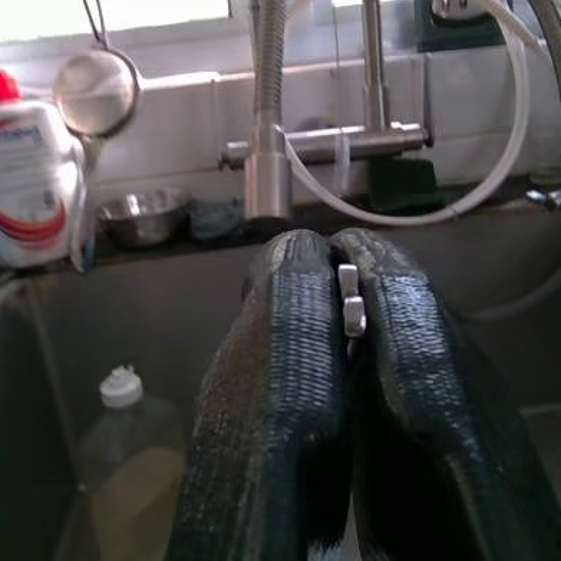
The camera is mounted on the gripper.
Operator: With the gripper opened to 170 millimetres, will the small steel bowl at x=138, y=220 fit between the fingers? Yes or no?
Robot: Yes
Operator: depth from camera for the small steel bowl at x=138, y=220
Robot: Somewhere near 19.2 inches.
